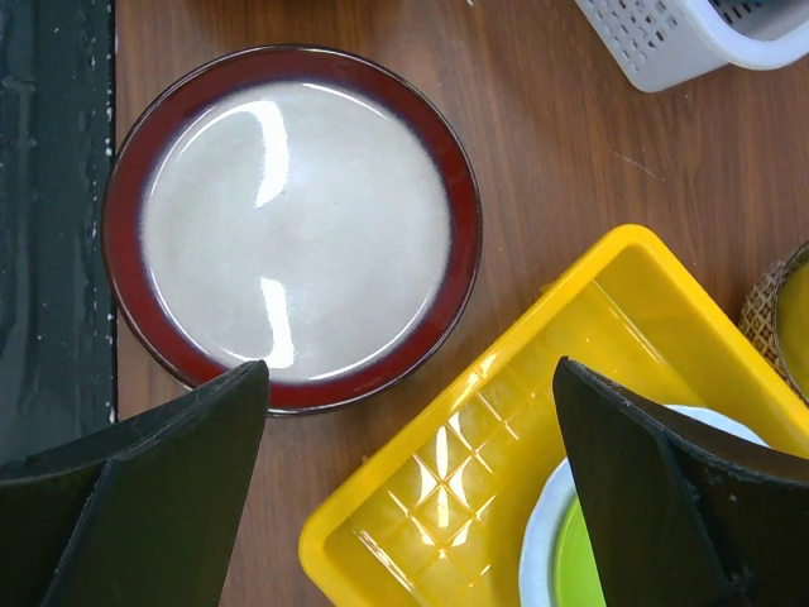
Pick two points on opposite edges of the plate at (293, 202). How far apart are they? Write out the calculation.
Physical size ≈ 20.1 cm
Edges: (112, 170), (473, 284)
Size in pixels = √((473 - 112)² + (284 - 170)²) = 379 px
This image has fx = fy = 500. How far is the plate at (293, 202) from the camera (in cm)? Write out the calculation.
Depth = focal length · physical size / size in pixels = 500 · 20.1 / 379 = 26.5 cm
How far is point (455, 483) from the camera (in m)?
0.298
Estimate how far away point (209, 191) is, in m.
0.275
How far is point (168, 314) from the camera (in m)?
0.266
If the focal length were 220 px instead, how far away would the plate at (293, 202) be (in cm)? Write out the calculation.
Depth = focal length · physical size / size in pixels = 220 · 20.1 / 379 = 11.7 cm
